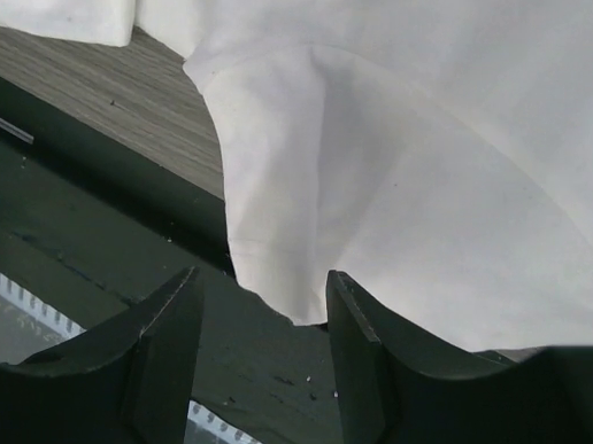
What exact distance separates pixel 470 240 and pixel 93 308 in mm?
237

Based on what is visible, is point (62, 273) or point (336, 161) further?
point (62, 273)

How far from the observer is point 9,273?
31.0 centimetres

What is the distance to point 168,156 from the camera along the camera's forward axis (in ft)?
0.763

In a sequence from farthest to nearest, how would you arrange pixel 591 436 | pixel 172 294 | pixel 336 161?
pixel 336 161 → pixel 172 294 → pixel 591 436

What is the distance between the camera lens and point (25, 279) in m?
0.306

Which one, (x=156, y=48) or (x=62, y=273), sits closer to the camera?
(x=156, y=48)

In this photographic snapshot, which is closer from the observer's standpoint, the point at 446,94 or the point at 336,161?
the point at 446,94

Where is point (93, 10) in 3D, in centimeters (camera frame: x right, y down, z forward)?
(-9.5, -9.9, 20.4)

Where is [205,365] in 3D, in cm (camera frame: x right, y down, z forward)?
(-5.8, 9.1, 28.0)

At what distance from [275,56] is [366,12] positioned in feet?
0.138

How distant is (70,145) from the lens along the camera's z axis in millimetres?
254

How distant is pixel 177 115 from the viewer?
0.728 ft

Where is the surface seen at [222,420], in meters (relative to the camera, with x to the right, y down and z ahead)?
(-0.050, 0.133, 0.296)

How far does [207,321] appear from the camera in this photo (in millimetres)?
267

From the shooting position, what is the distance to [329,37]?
18.4cm

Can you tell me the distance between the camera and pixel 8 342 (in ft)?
1.138

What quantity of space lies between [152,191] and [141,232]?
0.027 metres

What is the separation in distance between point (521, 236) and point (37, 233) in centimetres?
28.0

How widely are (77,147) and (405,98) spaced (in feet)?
0.604

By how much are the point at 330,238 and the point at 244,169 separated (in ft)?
0.216

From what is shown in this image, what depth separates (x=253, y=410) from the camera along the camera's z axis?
0.282 meters

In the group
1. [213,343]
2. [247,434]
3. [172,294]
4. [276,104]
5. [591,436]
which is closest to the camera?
[591,436]
